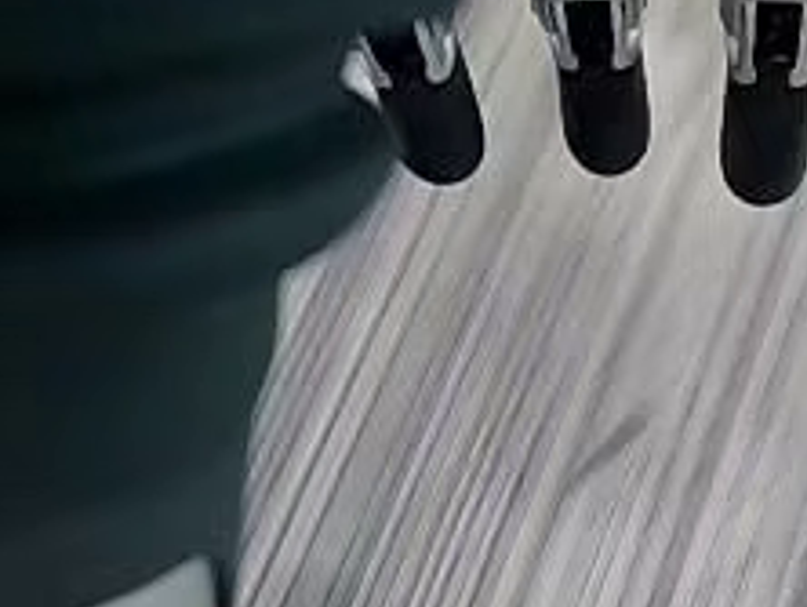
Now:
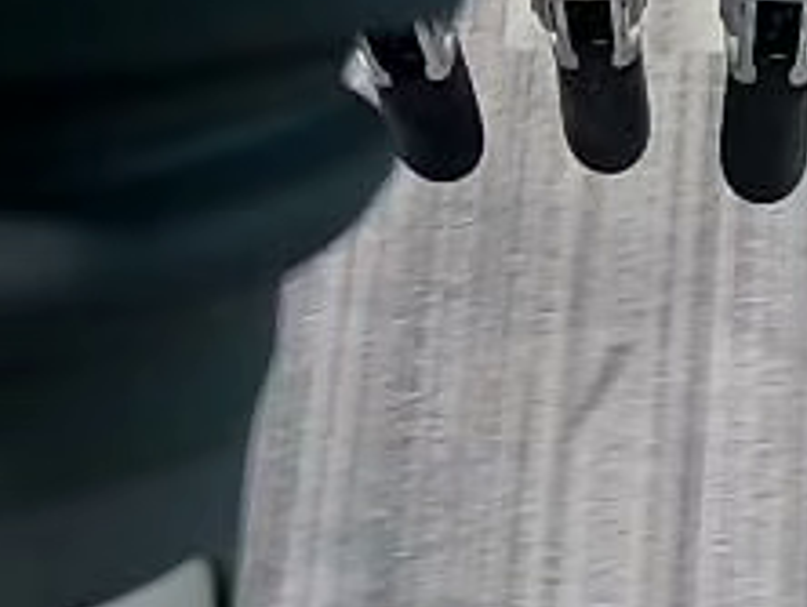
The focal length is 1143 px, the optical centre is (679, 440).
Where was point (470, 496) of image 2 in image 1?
[449, 522]
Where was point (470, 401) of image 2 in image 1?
[476, 429]
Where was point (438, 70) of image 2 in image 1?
on the gripper
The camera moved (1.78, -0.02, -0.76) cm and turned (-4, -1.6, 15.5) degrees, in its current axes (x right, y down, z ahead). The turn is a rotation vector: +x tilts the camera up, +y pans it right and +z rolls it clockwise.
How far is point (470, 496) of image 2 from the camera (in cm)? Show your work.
Same point in image 1: (449, 522)
Lens distortion: small
With the camera's turn undone = (449, 522) rotated by (4, 1.6, -15.5) degrees = (502, 496)
Disparity in x = 502 − 470 = 32 px
Pixels from centre = 502 − 679 = -177 px
Depth = (focal length × move right − pixels from centre × move ahead) ÷ disparity = (1143 × 1.78 − (-177) × (-0.76)) ÷ 32 = (2034.54 − 134.52) ÷ 32 = 1900.02 ÷ 32 = 59.4 cm
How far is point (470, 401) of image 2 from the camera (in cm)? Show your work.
Same point in image 1: (476, 429)
Lens distortion: small
With the camera's turn undone = (476, 429) rotated by (4, 1.6, -15.5) degrees = (502, 401)
Disparity in x = 502 − 470 = 32 px
Pixels from centre = 502 − 679 = -177 px
Depth = (focal length × move right − pixels from centre × move ahead) ÷ disparity = (1143 × 1.78 − (-177) × (-0.76)) ÷ 32 = (2034.54 − 134.52) ÷ 32 = 1900.02 ÷ 32 = 59.4 cm
